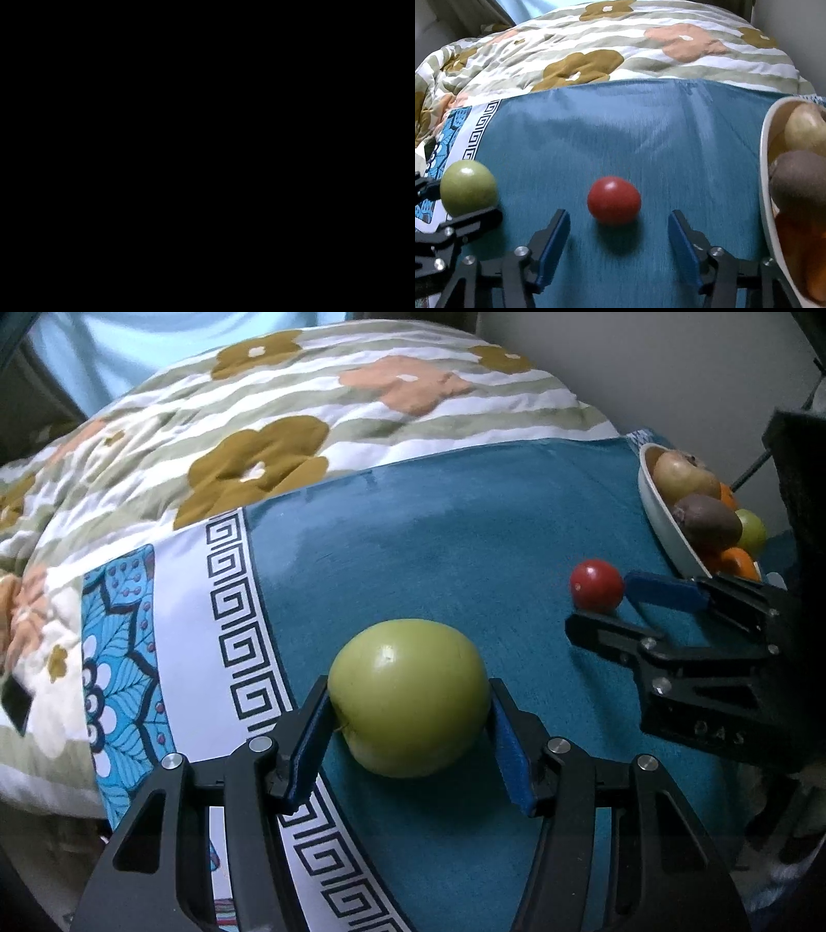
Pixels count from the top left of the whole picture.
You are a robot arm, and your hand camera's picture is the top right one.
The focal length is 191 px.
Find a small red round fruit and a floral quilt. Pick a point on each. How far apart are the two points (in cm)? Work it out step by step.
Small red round fruit: pixel (614, 200), depth ≈ 11.0 cm
Floral quilt: pixel (617, 45), depth ≈ 52.4 cm
Offset in the image plane ≈ 40.2 cm
Depth offset = 52.4 - 11.0 = 41.4 cm
Total distance = √(offset in the image plane² + depth offset²) = √(40.2² + 41.4²) = 57.7 cm
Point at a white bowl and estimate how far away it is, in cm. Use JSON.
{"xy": [764, 154], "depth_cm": 9.7}
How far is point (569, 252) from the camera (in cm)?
12.1
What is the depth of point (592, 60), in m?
0.506
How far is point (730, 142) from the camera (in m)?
0.142
